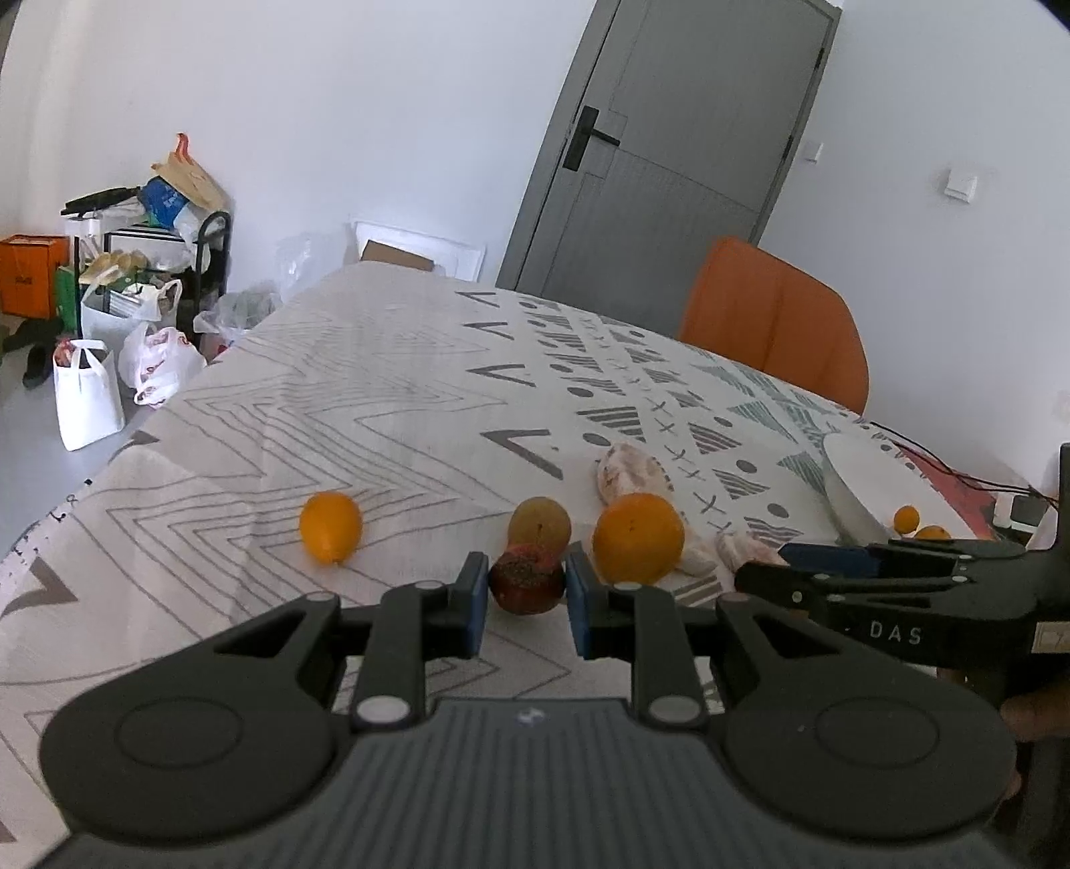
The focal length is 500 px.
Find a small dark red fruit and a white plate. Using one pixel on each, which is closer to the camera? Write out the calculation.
Small dark red fruit: at (529, 574), depth ~ 13.4 cm
White plate: at (867, 484), depth ~ 36.2 cm
Depths: 13.4 < 36.2
Closer: small dark red fruit
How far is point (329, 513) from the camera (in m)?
0.16
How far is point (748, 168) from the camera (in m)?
1.50
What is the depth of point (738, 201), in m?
1.58
